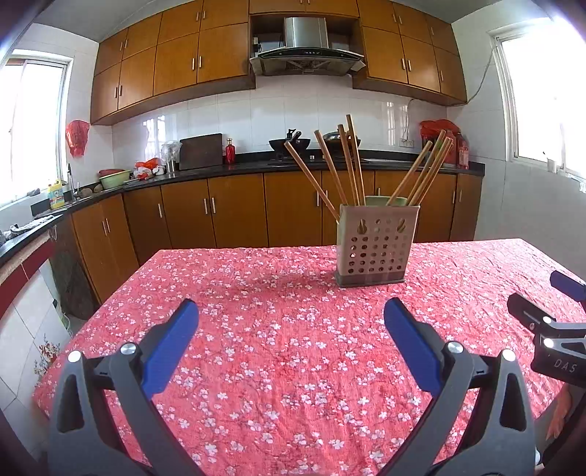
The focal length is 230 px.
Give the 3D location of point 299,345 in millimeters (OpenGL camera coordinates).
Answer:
(9, -133, -261)

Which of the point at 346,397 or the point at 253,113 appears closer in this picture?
the point at 346,397

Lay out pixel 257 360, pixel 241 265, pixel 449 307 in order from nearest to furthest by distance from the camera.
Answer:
pixel 257 360, pixel 449 307, pixel 241 265

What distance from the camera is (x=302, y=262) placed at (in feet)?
1.527

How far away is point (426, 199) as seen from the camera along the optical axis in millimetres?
1530

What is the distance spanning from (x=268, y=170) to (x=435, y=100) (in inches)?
74.56

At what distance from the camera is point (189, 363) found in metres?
0.224

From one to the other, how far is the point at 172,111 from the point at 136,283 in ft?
6.704

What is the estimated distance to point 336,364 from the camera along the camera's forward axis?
0.228 meters

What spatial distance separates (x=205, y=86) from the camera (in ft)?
4.591

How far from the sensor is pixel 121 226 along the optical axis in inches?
54.67

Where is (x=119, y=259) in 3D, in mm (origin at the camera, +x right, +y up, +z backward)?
(-1314, -151, -1341)

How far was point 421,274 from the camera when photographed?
0.395m

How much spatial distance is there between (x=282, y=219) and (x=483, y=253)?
4.112ft

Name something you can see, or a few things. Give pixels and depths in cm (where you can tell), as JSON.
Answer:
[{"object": "yellow bottle", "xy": [57, 194]}, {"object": "worktop", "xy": [278, 352], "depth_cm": 25.0}]

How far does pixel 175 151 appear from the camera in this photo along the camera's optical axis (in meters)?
1.747

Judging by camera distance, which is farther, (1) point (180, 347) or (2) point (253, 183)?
(2) point (253, 183)

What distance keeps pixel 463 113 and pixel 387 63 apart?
3.257ft
